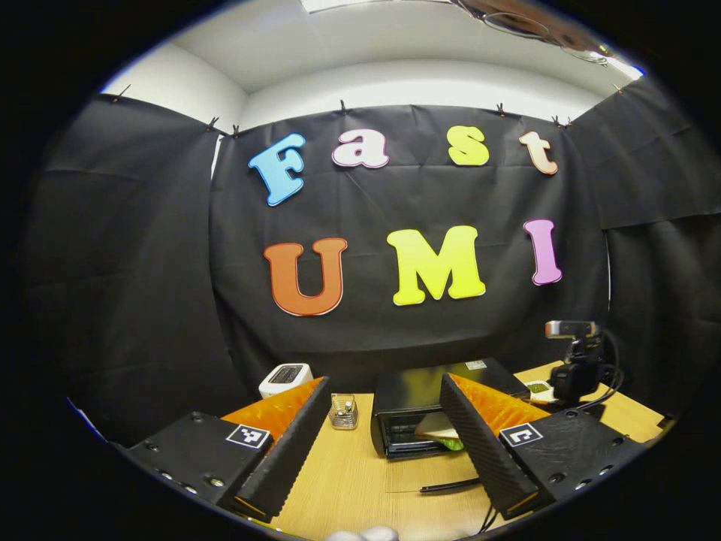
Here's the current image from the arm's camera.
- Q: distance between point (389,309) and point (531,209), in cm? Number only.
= 69.3
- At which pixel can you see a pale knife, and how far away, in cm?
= Not in this picture.
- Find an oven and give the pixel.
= (405,391)
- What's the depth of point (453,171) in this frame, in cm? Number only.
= 76.3
